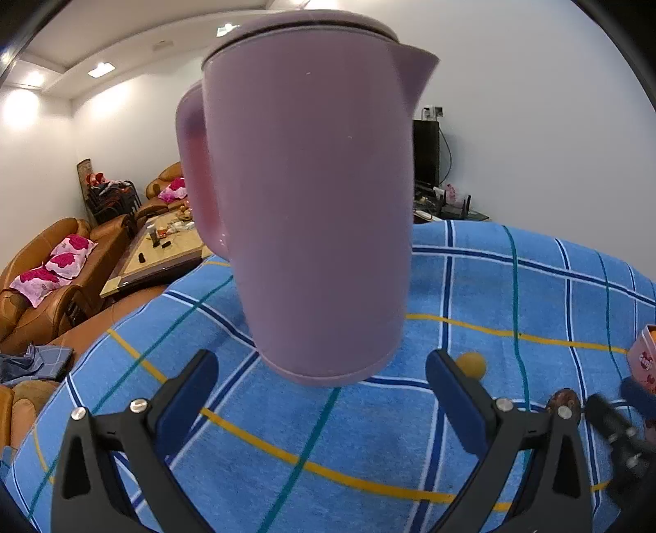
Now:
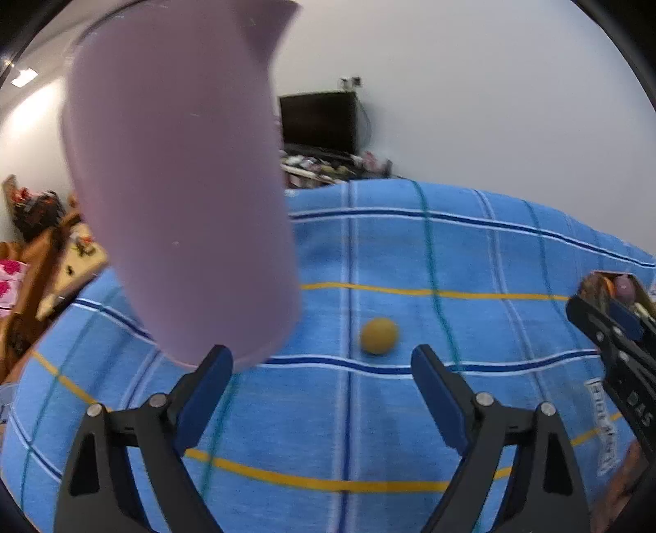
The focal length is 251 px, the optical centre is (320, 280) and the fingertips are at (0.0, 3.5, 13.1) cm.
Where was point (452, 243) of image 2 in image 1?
[534, 289]
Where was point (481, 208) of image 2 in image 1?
[561, 257]
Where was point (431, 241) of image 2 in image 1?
[516, 285]
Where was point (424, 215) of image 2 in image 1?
[512, 261]
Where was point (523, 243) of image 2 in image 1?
[593, 294]
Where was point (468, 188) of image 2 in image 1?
[550, 237]
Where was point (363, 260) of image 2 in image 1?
[458, 297]
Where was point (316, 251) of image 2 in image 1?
[418, 284]
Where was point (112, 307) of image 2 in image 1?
[210, 306]
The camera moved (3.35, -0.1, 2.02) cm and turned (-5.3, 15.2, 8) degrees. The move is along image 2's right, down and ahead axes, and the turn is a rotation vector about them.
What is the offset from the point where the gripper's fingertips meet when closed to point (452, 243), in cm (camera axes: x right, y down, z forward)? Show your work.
Same point in image 1: (534, 289)
Lens distortion: too large to triangulate
Estimated depth ≈ 21.9 cm
Right of the camera ≈ 12.8 cm
Down from the camera ≈ -3.6 cm
From the fingertips = (right, down, depth) − fingertips = (12.8, -3.6, 21.9) − (0.0, 3.5, 13.1) = (12.8, -7.1, 8.8) cm
Is that point where the fingertips would close? no
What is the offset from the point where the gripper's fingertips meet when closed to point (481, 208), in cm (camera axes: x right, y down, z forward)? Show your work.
Same point in image 1: (561, 257)
Lens distortion: too large to triangulate
Estimated depth ≈ 22.6 cm
Right of the camera ≈ 17.6 cm
Down from the camera ≈ -7.9 cm
From the fingertips = (right, down, depth) − fingertips = (17.6, -7.9, 22.6) − (0.0, 3.5, 13.1) = (17.6, -11.4, 9.5) cm
Is that point where the fingertips would close? no
